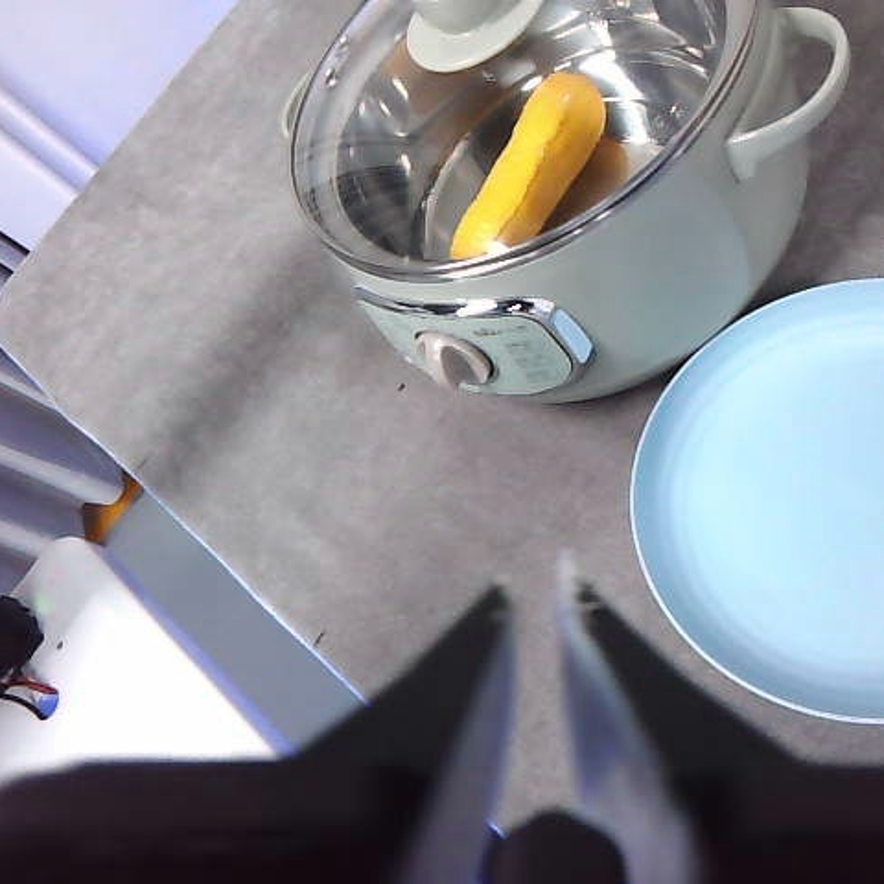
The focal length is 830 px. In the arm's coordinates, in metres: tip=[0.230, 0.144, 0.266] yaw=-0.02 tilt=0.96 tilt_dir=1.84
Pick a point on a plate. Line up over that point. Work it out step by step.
Plate: at (877, 498)
Going straight down, the gripper lands at: (764, 801)
Offset right in the image: about 0.066 m
Offset up in the image: about 0.120 m
Image right, in the arm's axes = (cos(yaw), sin(yaw)) = (cos(-0.02), sin(-0.02)) = (1.000, -0.020)
Image up, in the arm's axes = (-sin(yaw), cos(yaw)) = (0.020, 1.000)
Move = offset right * image right + offset up * image up = 0.066 * (1.000, -0.020) + 0.120 * (0.020, 1.000) = (0.068, 0.119) m
Goal = tip + move = (0.230, 0.144) + (0.068, 0.119) = (0.298, 0.263) m
Distance to move = sqrt(0.068^2 + 0.119^2) = 0.137 m
Lined up before moving (within 0.02 m)? 0.137 >= 0.02, so no
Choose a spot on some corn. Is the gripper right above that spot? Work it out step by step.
Corn: at (531, 164)
Going straight down, the gripper lands at: (764, 801)
Offset right in the image: about -0.069 m
Offset up in the image: about 0.296 m
Image right, in the arm's axes = (cos(yaw), sin(yaw)) = (cos(-0.02), sin(-0.02)) = (1.000, -0.020)
Image up, in the arm's axes = (-sin(yaw), cos(yaw)) = (0.020, 1.000)
Move = offset right * image right + offset up * image up = -0.069 * (1.000, -0.020) + 0.296 * (0.020, 1.000) = (-0.063, 0.297) m
Goal = tip + move = (0.230, 0.144) + (-0.063, 0.297) = (0.167, 0.441) m
Distance to move = sqrt((-0.063)^2 + 0.297^2) = 0.304 m
Lined up (within 0.02 m)? 0.304 >= 0.02, so no
